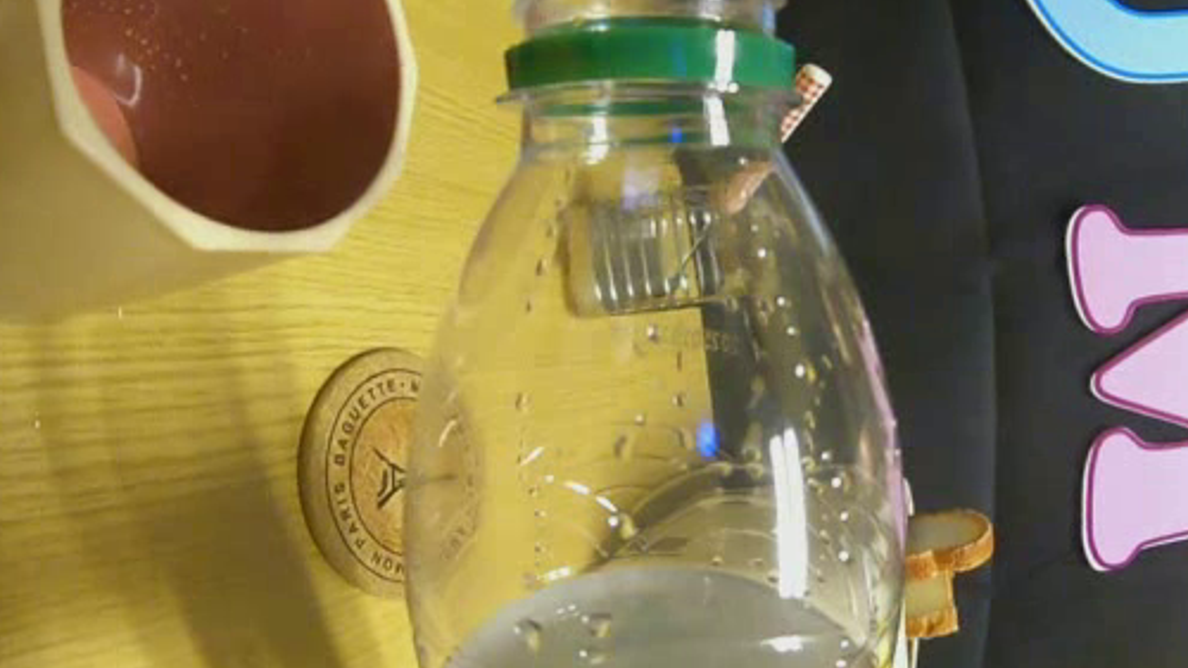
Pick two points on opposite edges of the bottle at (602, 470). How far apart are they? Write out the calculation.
Actual size ~ 5.8 cm
Endpoints: (409, 470), (901, 470)
Size in pixels = 901 - 409 = 492 px
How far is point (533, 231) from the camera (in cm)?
8.2
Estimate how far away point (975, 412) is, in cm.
62.1
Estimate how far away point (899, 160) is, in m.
0.628
